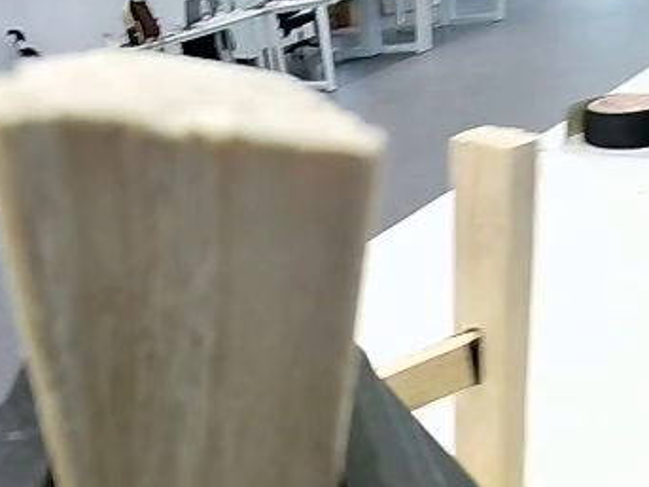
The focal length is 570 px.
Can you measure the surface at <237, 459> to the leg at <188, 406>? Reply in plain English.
Around 0.7 cm, point to point.
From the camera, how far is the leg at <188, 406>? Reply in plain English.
Around 5.0 cm.
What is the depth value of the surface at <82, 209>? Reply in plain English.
It's 4.4 cm away.
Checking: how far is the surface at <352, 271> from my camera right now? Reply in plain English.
5.1 cm, roughly.
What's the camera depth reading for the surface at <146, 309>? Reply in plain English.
4.7 cm, roughly.
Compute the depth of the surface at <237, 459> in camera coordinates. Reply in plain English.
The camera is 5.1 cm from the surface at <237, 459>.
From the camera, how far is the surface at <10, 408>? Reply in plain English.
5.8 cm or so.
